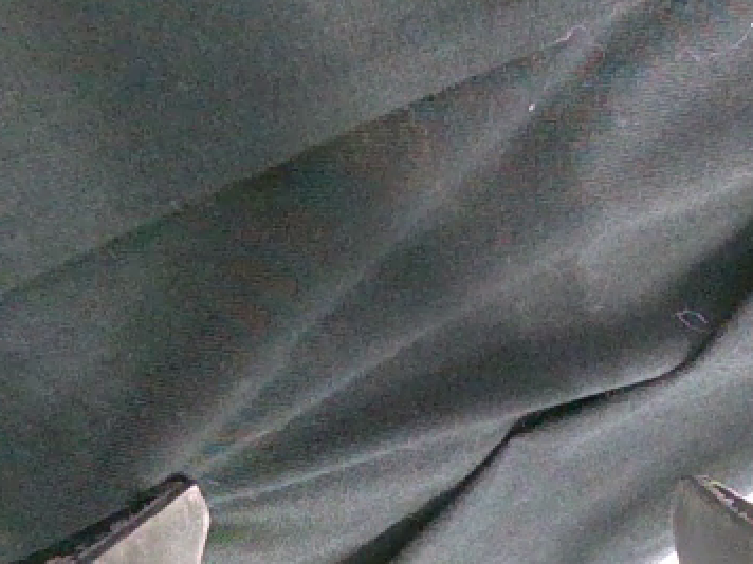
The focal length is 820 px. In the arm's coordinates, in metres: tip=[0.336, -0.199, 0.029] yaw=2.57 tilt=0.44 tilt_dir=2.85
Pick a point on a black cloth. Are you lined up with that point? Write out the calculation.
Black cloth: at (421, 220)
Spot straight below the gripper: (402, 454)
Offset right in the image ≈ 0.005 m
Offset up in the image ≈ 0.050 m
Image right, in the arm's axes = (cos(yaw), sin(yaw)) = (cos(2.57), sin(2.57)) = (-0.841, 0.541)
Image up, in the arm's axes = (-sin(yaw), cos(yaw)) = (-0.541, -0.841)
Move = offset right * image right + offset up * image up = 0.005 * (-0.841, 0.541) + 0.050 * (-0.541, -0.841) = (-0.031, -0.039) m
Goal = tip + move = (0.336, -0.199) + (-0.031, -0.039) = (0.305, -0.238) m
Length of the move = sqrt((-0.031)^2 + (-0.039)^2) = 0.050 m
Lined up (within 0.02 m)? 0.050 >= 0.02, so no
